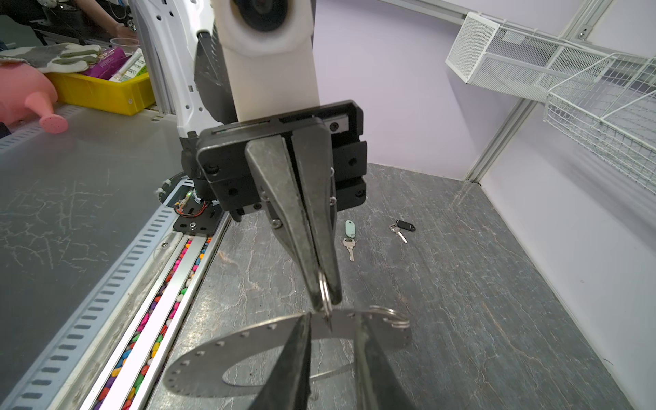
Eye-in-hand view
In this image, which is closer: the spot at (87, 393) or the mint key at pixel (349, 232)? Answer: The spot at (87, 393).
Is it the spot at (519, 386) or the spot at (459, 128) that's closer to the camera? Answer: The spot at (519, 386).
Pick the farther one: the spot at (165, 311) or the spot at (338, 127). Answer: The spot at (165, 311).
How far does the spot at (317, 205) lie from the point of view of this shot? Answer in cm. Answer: About 10.7 cm.
